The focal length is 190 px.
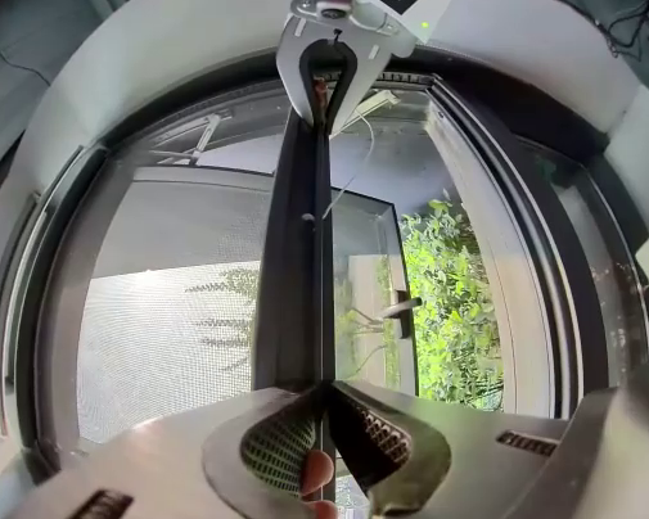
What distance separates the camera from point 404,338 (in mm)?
432

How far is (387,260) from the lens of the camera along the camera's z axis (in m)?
0.550

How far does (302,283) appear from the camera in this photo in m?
0.119

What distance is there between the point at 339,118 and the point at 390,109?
270 millimetres

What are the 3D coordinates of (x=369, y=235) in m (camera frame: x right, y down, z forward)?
(0.135, -0.073, 0.580)

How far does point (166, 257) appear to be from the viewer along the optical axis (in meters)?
0.363

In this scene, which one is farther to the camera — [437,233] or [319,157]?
[437,233]

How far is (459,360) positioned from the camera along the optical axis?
15.50 inches

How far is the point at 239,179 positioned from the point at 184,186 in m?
0.157

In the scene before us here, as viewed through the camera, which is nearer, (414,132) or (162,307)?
(162,307)

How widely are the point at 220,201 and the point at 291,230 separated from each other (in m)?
0.442

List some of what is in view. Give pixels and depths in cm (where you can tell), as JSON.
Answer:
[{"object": "grey mesh", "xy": [168, 330]}, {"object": "bar", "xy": [294, 238], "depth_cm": 12.9}]

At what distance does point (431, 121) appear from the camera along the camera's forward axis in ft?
1.196

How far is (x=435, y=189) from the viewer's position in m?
0.640

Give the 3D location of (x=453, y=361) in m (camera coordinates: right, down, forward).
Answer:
(0.345, 0.264, 0.417)

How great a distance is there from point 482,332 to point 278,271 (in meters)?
0.453

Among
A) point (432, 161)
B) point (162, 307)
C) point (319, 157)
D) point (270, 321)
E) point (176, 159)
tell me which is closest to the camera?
point (270, 321)

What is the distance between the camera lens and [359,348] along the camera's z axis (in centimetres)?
41.6
